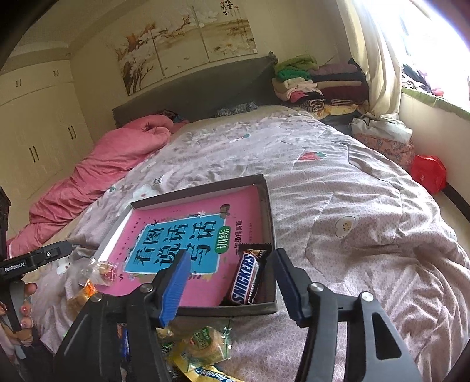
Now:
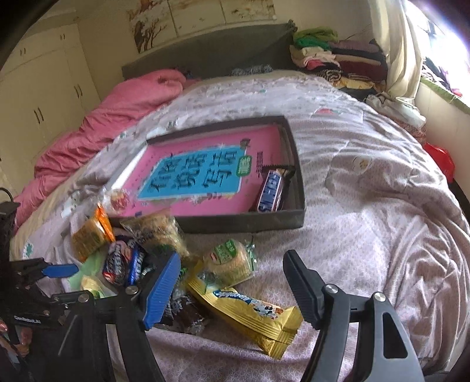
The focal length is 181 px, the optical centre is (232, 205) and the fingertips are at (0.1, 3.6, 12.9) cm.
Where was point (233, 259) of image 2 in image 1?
[209, 346]
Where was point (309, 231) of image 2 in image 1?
[283, 316]
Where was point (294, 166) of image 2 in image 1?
[270, 244]
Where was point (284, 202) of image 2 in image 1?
[258, 286]
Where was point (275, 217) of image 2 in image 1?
[246, 309]
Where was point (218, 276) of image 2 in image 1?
[198, 358]
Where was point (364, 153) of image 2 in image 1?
[347, 212]
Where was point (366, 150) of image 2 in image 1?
[351, 205]
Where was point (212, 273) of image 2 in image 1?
[192, 355]
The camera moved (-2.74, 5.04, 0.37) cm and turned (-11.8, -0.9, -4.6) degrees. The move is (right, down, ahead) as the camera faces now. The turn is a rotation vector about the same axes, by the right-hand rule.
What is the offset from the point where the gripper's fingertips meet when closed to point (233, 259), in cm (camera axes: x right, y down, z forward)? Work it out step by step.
Match in image 1: (209, 346)
Lens distortion: too large to triangulate
Estimated depth ≈ 14.0 cm
Right of the camera = (x − centre x) × depth / focal length = (233 − 232) × 14.0 / 181 = 0.1 cm
Down from the camera = (y − centre y) × depth / focal length = (259 − 205) × 14.0 / 181 = 4.2 cm
From the fingertips = (right, down, depth) − fingertips = (0.1, 4.2, 14.0) − (0.1, 3.6, 12.9) = (0.0, 0.6, 1.1) cm
If I closed now, would that point be between the fingertips? maybe
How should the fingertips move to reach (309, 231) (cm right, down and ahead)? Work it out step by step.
Match in image 1: (283, 316)
Lens distortion: too large to triangulate
Estimated depth ≈ 15.2 cm
Right of the camera ≈ 6.9 cm
Down from the camera ≈ 2.4 cm
From the fingertips = (right, down, depth) − fingertips = (6.9, 2.4, 15.2) − (0.1, 3.6, 12.9) = (6.8, -1.2, 2.3) cm
If I closed now, would that point be between the fingertips? no
